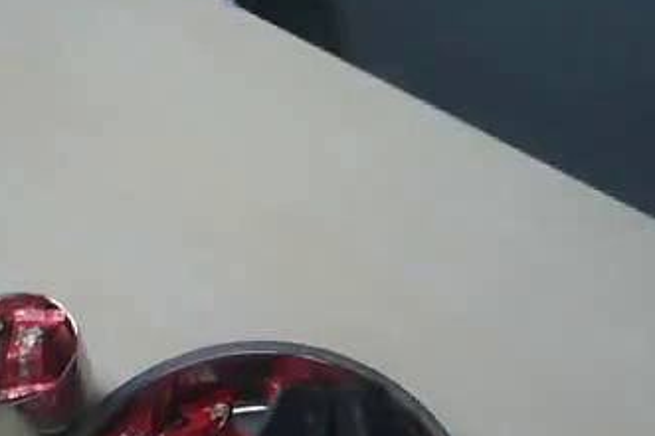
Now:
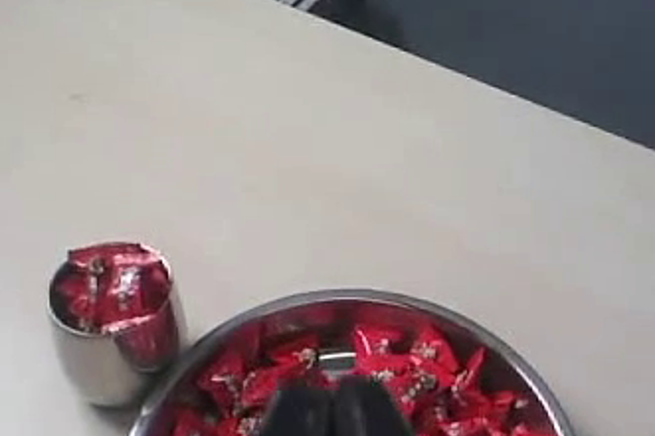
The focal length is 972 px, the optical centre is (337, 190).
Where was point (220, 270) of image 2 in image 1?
[132, 305]
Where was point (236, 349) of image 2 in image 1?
[145, 407]
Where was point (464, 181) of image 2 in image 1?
[390, 210]
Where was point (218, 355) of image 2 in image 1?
[127, 413]
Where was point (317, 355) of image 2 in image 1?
[231, 410]
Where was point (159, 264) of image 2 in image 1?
[64, 323]
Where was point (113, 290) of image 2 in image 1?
[13, 353]
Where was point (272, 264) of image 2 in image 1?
[187, 300]
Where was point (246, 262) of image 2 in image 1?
[160, 297]
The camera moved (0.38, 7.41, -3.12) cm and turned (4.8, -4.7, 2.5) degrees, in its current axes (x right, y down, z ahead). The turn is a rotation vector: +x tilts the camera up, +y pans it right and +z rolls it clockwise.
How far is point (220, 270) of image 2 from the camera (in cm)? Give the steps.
Same point in image 1: (132, 305)
Lens distortion: small
Corrected for the turn = (132, 305) rotated by (-4.8, 4.7, -2.5) degrees = (219, 394)
Disparity in y = 394 − 270 = 124 px
Pixels from centre = 394 − 190 = 204 px
Depth = (focal length × move down − pixels from centre × move ahead) ÷ disparity = (972 × 7.41 − 204 × (-3.12)) ÷ 124 = (7202.52 − (-636.48)) ÷ 124 = 7839 ÷ 124 = 63.2 cm
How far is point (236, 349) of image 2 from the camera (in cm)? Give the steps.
Same point in image 1: (145, 407)
Lens distortion: small
Corrected for the turn = (145, 407) rotated by (-4.8, 4.7, -2.5) degrees = (235, 498)
Disparity in y = 498 − 349 = 149 px
Pixels from centre = 498 − 190 = 308 px
Depth = (focal length × move down − pixels from centre × move ahead) ÷ disparity = (972 × 7.41 − 308 × (-3.12)) ÷ 149 = (7202.52 − (-960.96)) ÷ 149 = 8163.48 ÷ 149 = 54.8 cm
